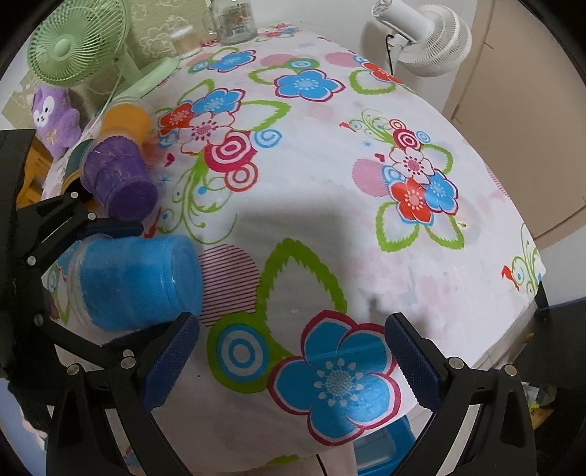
> Quick one: the blue cup seen at 135,282 or the purple cup seen at 121,179, which is farther out from the camera?
The purple cup.
> Quick one: the spot at 323,194 or the spot at 295,352, which is farther out from the camera?
The spot at 323,194.
> Quick one: the spot at 123,244 or the orange cup seen at 126,119, which is farther out from the camera?
The orange cup seen at 126,119.
> Quick one: the spot at 336,157 or the spot at 444,308, which is farther out from the camera?
The spot at 336,157.
> Give an estimate of the distance between the desk seen at 329,227 and the blue cup seen at 135,282.
About 130 millimeters.
> is the camera less than 300 millimeters away from the desk seen at 329,227
Yes.
> how far is it the purple cup seen at 121,179 to the orange cup seen at 126,119
About 103 millimeters.
> Does the spot at 379,163 sit beyond the 300 millimeters mark from the camera?
No.
